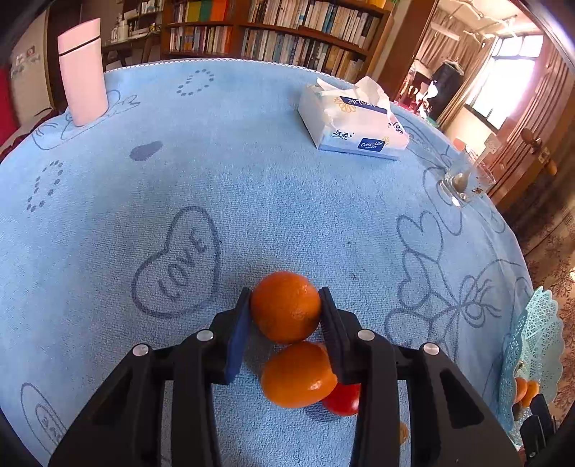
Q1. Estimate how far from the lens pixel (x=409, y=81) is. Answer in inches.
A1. approximately 74.3 inches

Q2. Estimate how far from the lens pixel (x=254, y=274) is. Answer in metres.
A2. approximately 0.139 metres

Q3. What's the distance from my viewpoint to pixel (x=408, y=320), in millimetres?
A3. approximately 144 millimetres

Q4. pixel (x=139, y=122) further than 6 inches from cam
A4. yes

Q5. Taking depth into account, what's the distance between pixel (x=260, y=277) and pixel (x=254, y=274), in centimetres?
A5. approximately 0.4 centimetres

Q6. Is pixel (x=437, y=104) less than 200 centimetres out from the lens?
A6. no

